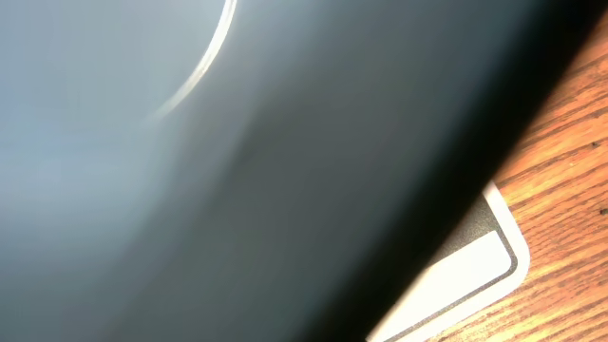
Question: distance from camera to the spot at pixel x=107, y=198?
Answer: roughly 11.9 cm

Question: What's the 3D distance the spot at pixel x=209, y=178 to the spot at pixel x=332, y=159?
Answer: roughly 4.7 cm

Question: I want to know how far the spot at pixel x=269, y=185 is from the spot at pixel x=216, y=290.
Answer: roughly 4.4 cm

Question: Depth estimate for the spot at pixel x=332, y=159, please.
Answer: roughly 11.6 cm

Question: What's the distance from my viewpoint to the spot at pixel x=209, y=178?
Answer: roughly 11.8 cm

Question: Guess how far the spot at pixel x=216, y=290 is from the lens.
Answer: roughly 11.6 cm

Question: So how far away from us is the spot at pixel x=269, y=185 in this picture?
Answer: roughly 11.6 cm

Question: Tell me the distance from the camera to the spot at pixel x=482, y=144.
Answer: roughly 11.4 cm

